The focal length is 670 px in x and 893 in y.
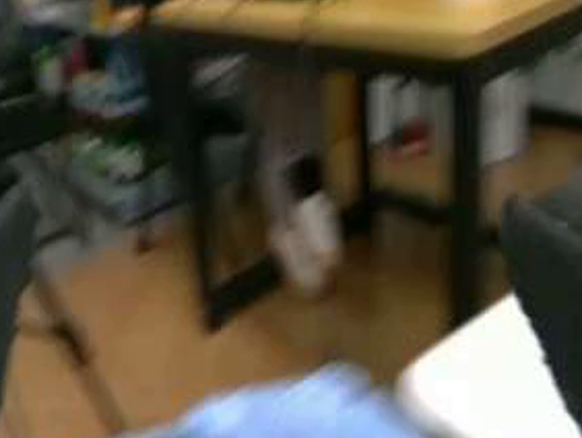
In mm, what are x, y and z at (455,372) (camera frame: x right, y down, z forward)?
(88, 62, 378)

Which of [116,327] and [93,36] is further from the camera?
[93,36]

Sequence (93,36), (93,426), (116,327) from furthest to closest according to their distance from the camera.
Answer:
(93,36) > (116,327) > (93,426)

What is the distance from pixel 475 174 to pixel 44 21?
93.17 inches

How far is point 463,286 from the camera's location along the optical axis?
4.019ft

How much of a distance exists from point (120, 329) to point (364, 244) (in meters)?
0.846

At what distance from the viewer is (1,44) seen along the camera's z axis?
114.99 inches

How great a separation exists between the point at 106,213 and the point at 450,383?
8.290 feet

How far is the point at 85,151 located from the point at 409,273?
5.203 ft

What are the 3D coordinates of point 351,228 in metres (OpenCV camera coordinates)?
(0.207, 0.022, 2.409)

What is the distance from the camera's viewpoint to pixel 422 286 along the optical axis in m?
2.083

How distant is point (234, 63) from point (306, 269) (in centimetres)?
52.2

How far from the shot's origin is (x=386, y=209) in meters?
2.512

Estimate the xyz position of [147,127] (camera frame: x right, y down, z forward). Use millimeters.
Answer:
(-543, -262, 2473)

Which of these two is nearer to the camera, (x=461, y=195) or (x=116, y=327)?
(x=461, y=195)

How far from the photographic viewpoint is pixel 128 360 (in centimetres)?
190.4

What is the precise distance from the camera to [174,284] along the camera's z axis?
7.338ft

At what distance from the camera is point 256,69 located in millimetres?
1958

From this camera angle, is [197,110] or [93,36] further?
[93,36]

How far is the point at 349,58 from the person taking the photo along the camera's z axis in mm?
1289

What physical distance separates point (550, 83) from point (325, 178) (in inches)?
56.41

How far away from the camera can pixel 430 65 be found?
3.761 feet

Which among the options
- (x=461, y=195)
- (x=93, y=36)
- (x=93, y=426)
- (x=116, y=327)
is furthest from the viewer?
(x=93, y=36)
